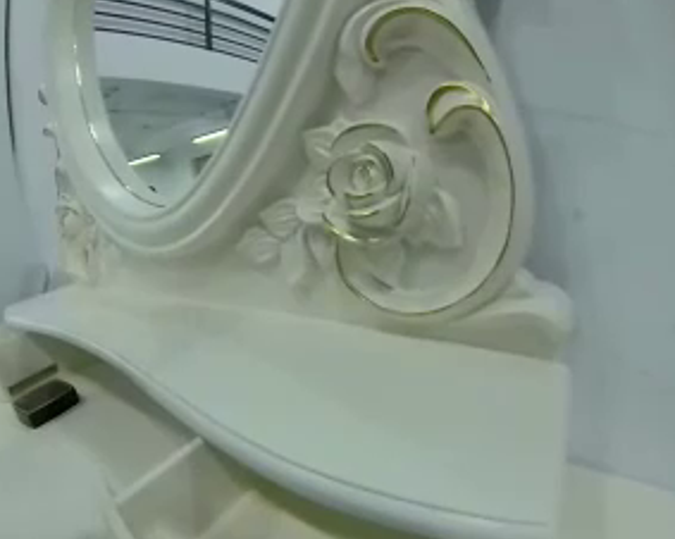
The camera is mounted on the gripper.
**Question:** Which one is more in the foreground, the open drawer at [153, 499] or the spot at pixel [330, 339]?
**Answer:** the open drawer at [153, 499]

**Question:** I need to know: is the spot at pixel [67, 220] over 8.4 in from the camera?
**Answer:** yes

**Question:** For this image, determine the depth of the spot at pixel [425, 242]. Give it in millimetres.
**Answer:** approx. 215 mm

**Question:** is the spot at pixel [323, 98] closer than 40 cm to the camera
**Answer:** yes

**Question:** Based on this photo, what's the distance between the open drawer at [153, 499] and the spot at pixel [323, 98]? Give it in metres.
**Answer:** approx. 0.253 m

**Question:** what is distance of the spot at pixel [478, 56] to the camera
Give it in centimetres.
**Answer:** approx. 18.1 cm

